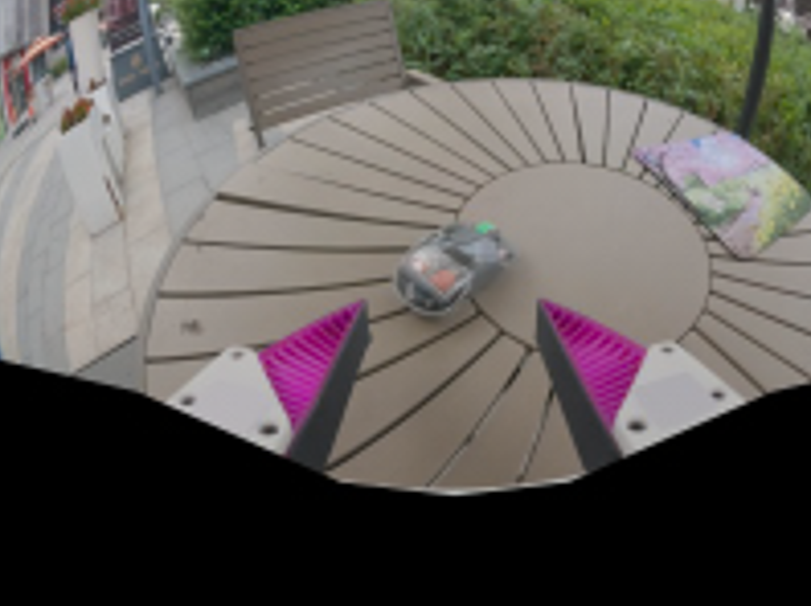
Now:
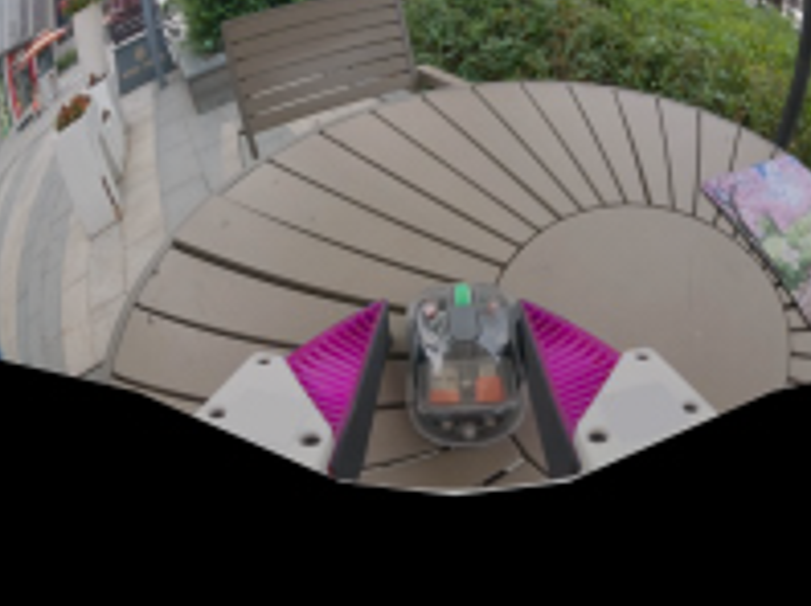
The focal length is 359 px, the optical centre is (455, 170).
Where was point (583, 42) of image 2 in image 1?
[562, 48]
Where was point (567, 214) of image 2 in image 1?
[515, 168]
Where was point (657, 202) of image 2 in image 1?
[590, 161]
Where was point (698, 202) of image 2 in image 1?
[627, 162]
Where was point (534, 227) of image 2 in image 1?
[490, 174]
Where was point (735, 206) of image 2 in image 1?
[662, 166]
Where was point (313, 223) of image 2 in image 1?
[329, 175]
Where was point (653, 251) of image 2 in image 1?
[581, 192]
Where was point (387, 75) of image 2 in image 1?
[379, 79]
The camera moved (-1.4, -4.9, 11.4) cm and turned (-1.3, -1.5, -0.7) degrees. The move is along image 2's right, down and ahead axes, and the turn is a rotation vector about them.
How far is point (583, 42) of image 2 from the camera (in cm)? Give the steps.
In image 1: (562, 48)
Lens distortion: too large to triangulate
Estimated depth: about 175.0 cm
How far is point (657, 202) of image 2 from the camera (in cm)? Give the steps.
In image 1: (590, 161)
Lens distortion: too large to triangulate
Estimated depth: about 30.2 cm
